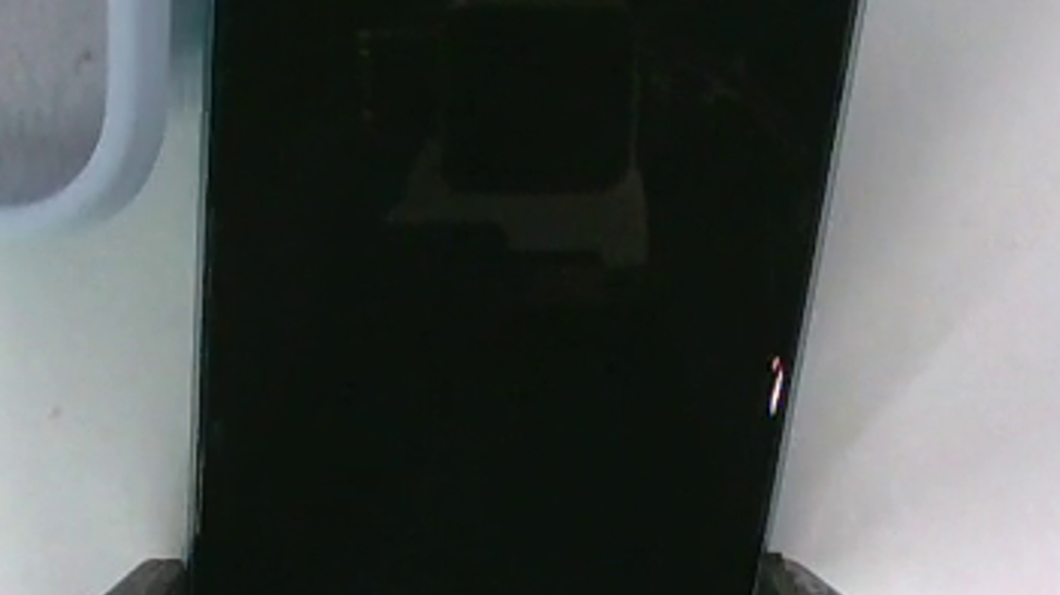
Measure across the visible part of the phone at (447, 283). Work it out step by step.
Actual size ≈ 6.9 cm
Edges: (208, 271), (802, 301)
Apparent size = √((802 - 208)² + (301 - 271)²) = 595 px
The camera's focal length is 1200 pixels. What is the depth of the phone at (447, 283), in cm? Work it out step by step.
Distance from the camera = focal length · actual size / apparent size = 1200 · 6.9 / 595 = 13.9 cm
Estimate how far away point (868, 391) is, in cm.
15.0
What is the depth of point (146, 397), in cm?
15.1
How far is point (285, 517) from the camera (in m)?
0.146
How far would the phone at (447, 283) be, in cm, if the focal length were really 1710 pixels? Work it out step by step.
Distance from the camera = focal length · actual size / apparent size = 1710 · 6.9 / 595 = 19.8 cm
